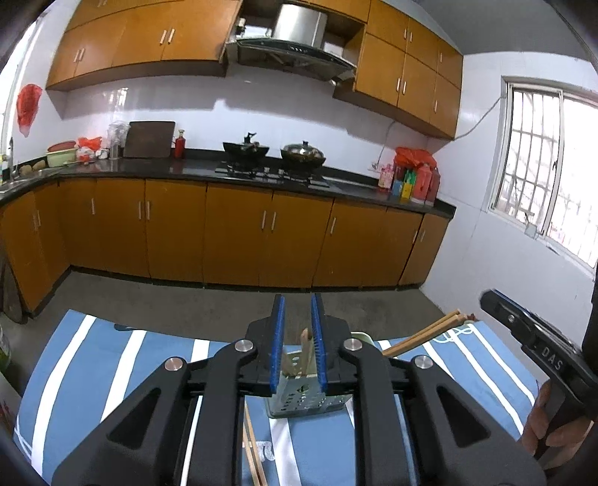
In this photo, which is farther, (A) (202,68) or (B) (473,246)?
(B) (473,246)

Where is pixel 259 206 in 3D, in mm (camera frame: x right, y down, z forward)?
(-220, -210, 1309)

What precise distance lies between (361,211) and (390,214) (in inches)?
9.85

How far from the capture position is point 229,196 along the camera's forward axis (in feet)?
4.066

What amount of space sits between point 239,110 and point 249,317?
148.4 centimetres

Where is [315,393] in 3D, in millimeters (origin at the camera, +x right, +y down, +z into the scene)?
(23, 200, 258)

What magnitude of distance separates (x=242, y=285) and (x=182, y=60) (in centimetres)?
159.0

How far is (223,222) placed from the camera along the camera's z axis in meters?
1.293

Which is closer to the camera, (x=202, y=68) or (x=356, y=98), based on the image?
(x=202, y=68)

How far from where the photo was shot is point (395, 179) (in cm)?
192.7

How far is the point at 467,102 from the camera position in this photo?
1394 mm

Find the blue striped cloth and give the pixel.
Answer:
[112,359]

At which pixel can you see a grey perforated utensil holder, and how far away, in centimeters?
(305,398), 26.1 centimeters

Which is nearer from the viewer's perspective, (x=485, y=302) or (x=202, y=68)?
(x=485, y=302)

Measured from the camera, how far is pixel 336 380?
2.54 inches

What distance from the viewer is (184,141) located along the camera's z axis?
146.5 centimetres

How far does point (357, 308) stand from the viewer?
63.21 inches

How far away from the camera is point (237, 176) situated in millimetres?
1262

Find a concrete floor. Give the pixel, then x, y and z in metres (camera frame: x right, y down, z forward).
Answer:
(187,299), at (-0.710, 0.365, 1.330)

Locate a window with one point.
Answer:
[542, 165]

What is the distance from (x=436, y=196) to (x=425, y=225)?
18.81 inches
